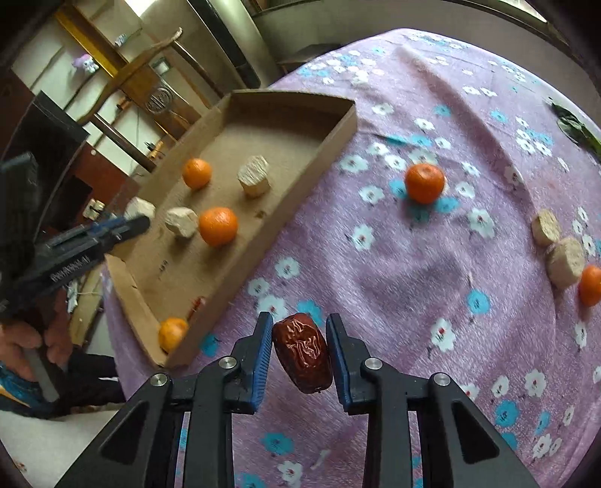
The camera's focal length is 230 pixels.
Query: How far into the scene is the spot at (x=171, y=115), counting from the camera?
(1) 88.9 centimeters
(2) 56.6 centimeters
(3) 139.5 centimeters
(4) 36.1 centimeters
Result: 2
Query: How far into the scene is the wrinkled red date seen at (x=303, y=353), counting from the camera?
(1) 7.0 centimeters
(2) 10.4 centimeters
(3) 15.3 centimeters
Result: 2
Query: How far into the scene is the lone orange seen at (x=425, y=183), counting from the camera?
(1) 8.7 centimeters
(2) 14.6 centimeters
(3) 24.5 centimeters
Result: 2
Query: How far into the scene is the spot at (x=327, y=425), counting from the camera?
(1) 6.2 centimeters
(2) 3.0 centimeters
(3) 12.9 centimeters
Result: 3
